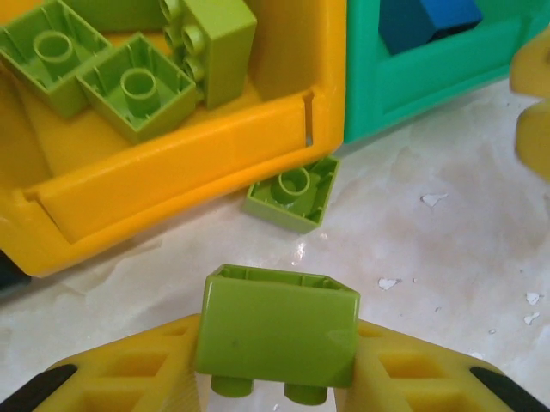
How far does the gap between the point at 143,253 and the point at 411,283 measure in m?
0.123

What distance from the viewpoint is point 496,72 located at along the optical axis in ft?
0.523

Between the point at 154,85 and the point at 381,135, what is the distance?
4.50 inches

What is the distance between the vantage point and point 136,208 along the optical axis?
107 millimetres

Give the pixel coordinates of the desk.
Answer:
(447, 257)

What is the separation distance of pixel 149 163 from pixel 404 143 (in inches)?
5.29

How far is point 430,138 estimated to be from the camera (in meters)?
0.184

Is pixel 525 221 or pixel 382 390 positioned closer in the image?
pixel 382 390

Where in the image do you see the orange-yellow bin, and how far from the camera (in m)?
[172, 172], 0.108 m

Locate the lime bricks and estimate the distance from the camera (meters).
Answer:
(137, 86), 0.138 meters

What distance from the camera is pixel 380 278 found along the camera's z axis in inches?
6.23

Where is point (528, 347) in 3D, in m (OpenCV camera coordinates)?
(0.128, 0.068, 0.164)

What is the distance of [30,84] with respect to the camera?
129 mm

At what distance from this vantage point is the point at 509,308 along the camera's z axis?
16.8cm

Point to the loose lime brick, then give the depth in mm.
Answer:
(292, 193), 135 mm

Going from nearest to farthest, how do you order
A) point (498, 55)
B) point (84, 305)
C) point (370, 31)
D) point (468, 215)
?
point (370, 31) → point (84, 305) → point (498, 55) → point (468, 215)

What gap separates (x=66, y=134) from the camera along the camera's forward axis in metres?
0.140

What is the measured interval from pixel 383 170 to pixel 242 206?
0.076 meters

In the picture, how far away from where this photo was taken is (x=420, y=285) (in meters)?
0.161

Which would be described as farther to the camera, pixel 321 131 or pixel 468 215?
pixel 468 215

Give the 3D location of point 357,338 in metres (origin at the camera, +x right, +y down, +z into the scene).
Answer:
(0.019, 0.028, 0.072)
